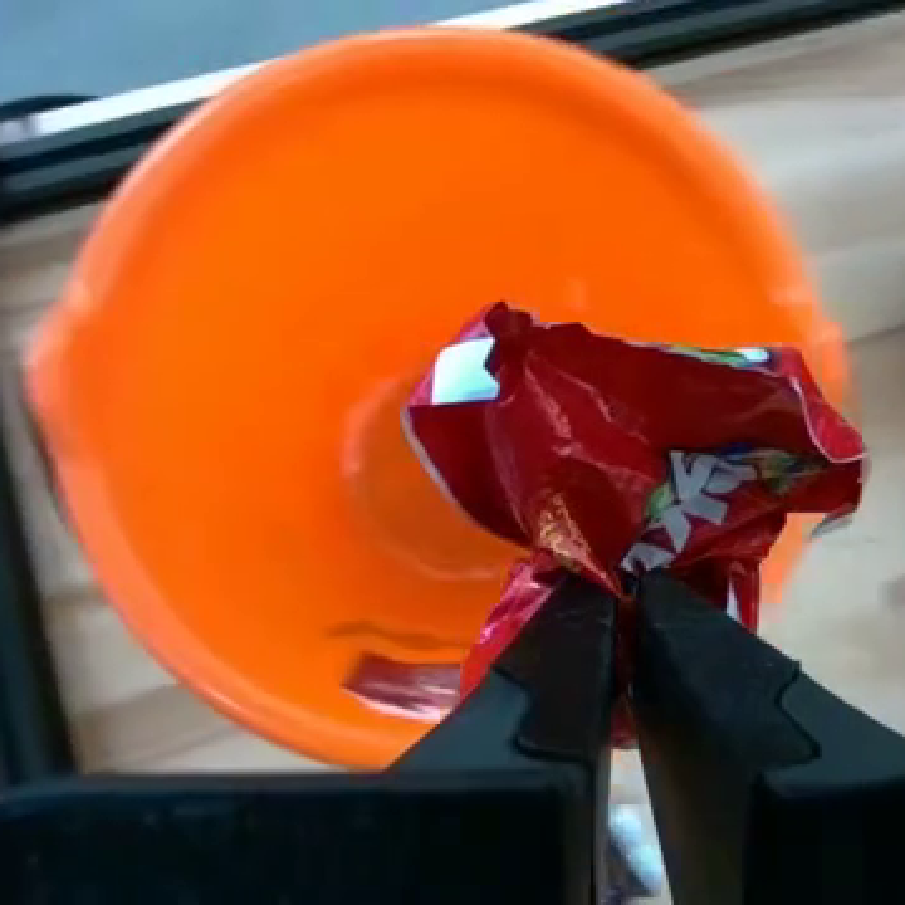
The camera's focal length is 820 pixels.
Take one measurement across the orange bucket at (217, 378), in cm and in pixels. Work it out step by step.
True span ≈ 16.7 cm
Opposite edges: (101, 588), (695, 115)
Apparent span = √((695 - 101)² + (588 - 115)²) = 759 px
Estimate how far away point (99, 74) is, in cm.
119.5
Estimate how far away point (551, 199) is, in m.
0.23
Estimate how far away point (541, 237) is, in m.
0.24
